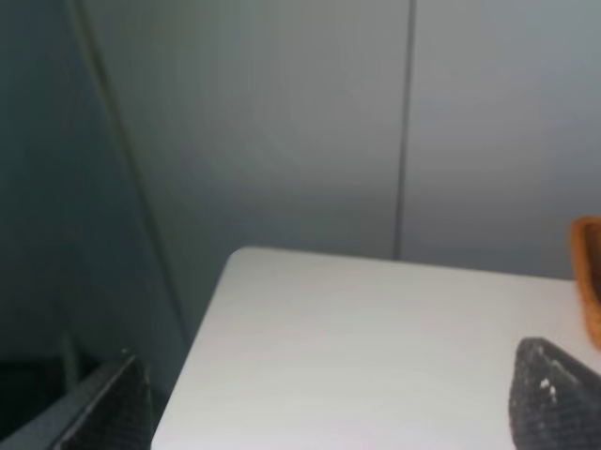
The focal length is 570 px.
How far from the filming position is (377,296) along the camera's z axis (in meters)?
0.744

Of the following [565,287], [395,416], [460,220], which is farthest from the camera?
[460,220]

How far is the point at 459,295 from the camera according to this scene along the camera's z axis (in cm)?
74.5

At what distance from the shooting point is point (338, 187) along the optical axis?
0.949 meters

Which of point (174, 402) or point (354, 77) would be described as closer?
point (174, 402)

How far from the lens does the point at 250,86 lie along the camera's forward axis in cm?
85.0

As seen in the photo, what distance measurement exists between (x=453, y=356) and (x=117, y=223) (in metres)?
0.655

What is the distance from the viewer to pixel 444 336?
0.695 metres

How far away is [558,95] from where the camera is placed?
78.4 centimetres

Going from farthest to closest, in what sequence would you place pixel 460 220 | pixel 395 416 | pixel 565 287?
pixel 460 220 > pixel 565 287 > pixel 395 416

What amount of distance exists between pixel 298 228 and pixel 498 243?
1.129ft

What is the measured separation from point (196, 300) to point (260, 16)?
643mm

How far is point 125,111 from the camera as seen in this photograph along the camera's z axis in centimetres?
91.3

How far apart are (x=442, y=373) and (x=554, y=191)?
1.295ft

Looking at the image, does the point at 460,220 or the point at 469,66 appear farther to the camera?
the point at 460,220

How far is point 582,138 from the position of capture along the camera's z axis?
2.700 ft

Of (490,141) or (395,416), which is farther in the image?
(490,141)

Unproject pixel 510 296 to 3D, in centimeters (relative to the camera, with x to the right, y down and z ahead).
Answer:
(27.2, 9.7, 74.2)

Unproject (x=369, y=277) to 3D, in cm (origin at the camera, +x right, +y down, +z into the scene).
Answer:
(9.5, 7.5, 77.1)

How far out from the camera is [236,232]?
1058 millimetres

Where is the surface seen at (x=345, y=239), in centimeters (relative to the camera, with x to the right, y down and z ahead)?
(8.2, 3.2, 102.5)

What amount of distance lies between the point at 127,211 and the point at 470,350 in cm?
64.6

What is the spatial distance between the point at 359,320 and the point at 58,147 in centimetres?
56.2
